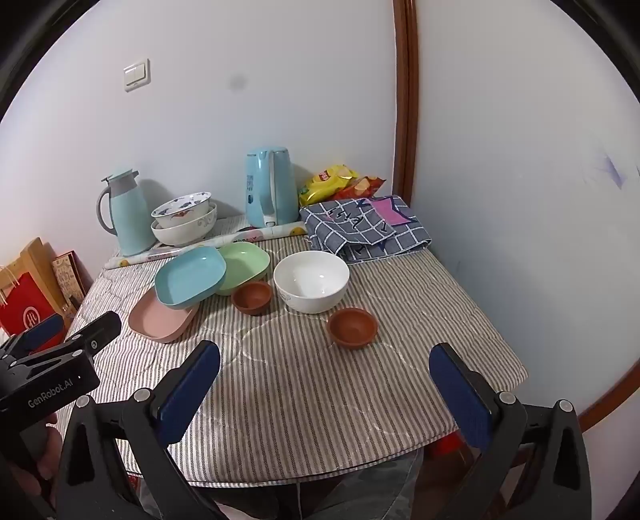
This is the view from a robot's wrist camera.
Looking at this photo, what's the depth of pixel (367, 75)?
Options: 217.6 cm | 138.6 cm | 88.2 cm | 56.2 cm
56.2 cm
I want to know how far pixel (363, 452) is from the camera.
Options: 53.7 cm | 82.5 cm | 22.8 cm | 35.0 cm
22.8 cm
Distance of pixel (113, 251) from the lens?
Options: 112.9 cm | 218.7 cm | 58.3 cm
58.3 cm
If I'm looking through this camera, how far away is pixel (327, 199)?
Options: 31.3 cm | 66.8 cm | 14.7 cm
66.8 cm
Report the depth value at pixel (191, 239).
Options: 32.3 cm | 55.0 cm
55.0 cm
Depth to pixel (366, 92), please.
Options: 120.7 cm | 59.7 cm | 244.2 cm | 29.5 cm
59.7 cm
